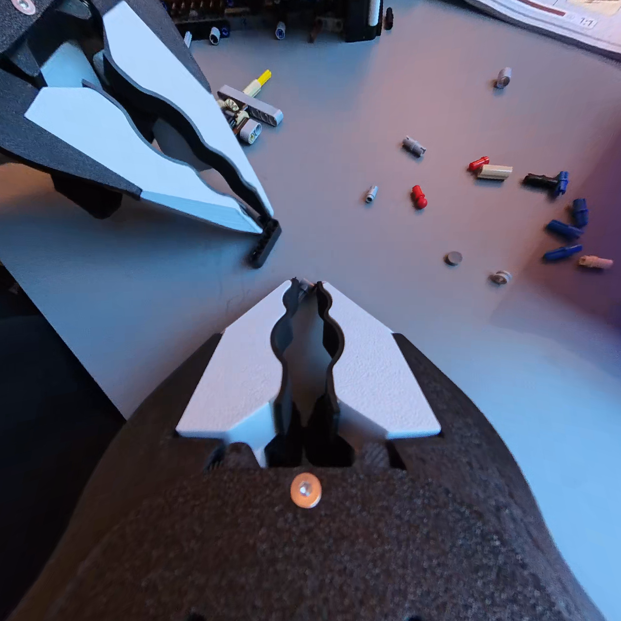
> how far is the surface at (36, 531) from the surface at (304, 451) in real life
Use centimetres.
Just about 13.4 centimetres.
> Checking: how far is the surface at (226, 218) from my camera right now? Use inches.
Roughly 5.7 inches from the viewpoint.
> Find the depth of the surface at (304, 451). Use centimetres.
13.4 centimetres, roughly.
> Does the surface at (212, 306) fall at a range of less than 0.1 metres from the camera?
no
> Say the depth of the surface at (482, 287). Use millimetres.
The surface at (482, 287) sits about 145 millimetres away.
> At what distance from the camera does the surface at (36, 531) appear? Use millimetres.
Approximately 126 millimetres.
